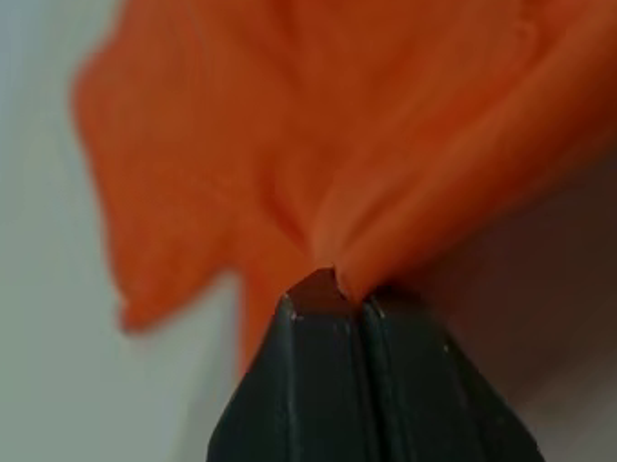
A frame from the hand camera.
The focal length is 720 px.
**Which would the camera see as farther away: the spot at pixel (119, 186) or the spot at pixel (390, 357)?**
It's the spot at pixel (119, 186).

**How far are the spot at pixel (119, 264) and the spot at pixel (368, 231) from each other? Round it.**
I get 21cm.

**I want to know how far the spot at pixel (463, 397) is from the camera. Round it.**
Depth: 7cm.

